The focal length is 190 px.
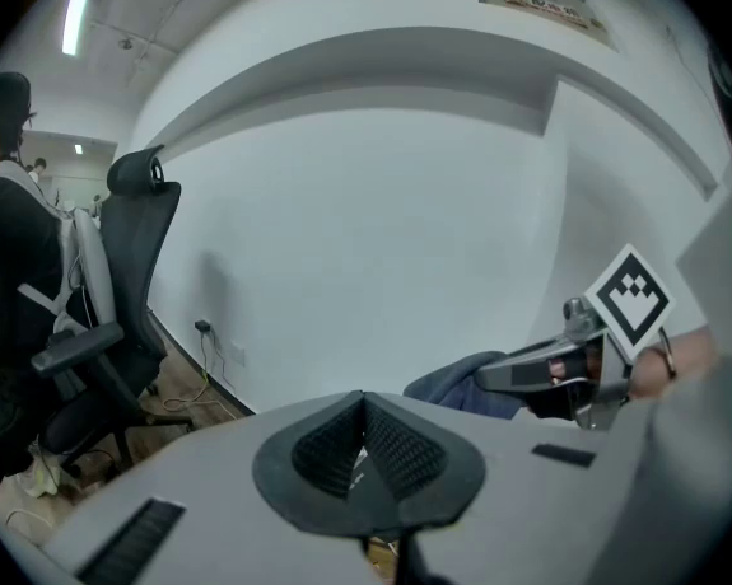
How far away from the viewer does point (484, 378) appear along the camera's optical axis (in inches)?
6.53

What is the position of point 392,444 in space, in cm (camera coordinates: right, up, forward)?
(1.3, -7.1, 7.5)

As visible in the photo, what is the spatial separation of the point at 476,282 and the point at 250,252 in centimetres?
74.8

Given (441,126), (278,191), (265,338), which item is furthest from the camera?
(265,338)

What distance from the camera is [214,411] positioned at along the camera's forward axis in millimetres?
765

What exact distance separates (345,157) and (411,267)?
369 millimetres

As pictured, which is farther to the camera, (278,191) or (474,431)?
(278,191)

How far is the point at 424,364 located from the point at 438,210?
402 mm

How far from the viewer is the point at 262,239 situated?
62.3 cm

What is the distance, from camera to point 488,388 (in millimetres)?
160

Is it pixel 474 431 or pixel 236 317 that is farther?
pixel 236 317

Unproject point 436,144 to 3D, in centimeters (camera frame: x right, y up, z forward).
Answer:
(17.8, 37.6, 40.3)

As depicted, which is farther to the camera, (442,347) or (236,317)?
(236,317)

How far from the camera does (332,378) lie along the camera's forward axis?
597mm

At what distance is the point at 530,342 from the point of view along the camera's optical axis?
39.6cm

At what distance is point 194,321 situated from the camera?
88.2 cm

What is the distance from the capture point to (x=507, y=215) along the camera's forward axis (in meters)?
0.377

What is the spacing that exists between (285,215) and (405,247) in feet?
1.314

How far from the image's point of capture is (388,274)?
50.0 cm

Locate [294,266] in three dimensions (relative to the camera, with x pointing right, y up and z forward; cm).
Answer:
(-22.8, 8.4, 59.2)

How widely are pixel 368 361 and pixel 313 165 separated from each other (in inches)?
24.47

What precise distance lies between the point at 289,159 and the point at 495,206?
0.632 metres

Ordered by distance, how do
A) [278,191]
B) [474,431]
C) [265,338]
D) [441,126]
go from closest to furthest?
1. [474,431]
2. [441,126]
3. [278,191]
4. [265,338]
